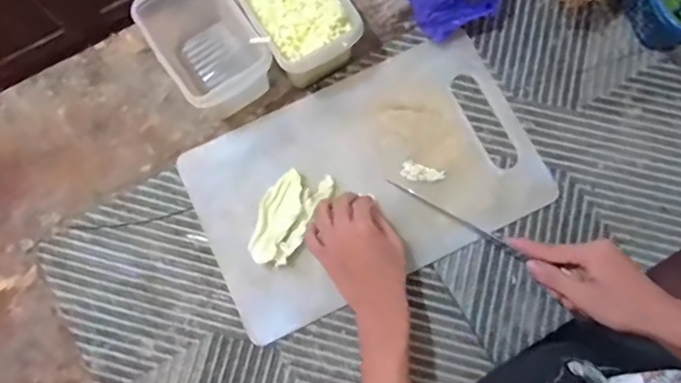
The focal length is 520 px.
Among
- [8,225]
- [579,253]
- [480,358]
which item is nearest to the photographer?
[579,253]

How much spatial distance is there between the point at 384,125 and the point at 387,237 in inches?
6.05

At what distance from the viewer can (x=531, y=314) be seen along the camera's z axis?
0.596 m

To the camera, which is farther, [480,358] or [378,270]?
[480,358]

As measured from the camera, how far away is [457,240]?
0.619 m

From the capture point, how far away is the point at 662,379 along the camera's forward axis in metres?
0.407

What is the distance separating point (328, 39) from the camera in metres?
0.587

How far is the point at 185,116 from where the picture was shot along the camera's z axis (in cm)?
67.1

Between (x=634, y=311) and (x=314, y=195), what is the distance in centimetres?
34.9

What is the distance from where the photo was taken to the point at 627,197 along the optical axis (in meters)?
0.628

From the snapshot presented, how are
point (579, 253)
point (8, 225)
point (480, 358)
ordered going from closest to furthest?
point (579, 253), point (480, 358), point (8, 225)

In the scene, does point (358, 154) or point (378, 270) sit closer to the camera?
point (378, 270)

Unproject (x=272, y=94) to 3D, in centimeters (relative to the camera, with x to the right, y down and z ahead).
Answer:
(-8.6, -12.3, 66.7)

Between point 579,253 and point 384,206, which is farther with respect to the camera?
point 384,206

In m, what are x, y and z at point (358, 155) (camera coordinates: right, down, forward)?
(0.022, -0.044, 0.637)

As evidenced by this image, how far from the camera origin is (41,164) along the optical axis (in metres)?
0.651

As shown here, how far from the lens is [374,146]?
2.101 ft

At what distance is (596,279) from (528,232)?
4.59 inches

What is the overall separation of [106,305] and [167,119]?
9.41 inches

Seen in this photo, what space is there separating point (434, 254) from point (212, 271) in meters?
0.261

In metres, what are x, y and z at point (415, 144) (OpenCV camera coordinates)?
(0.092, -0.057, 0.639)

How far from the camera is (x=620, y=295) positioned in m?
0.497

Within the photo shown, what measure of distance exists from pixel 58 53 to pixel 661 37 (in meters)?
1.570
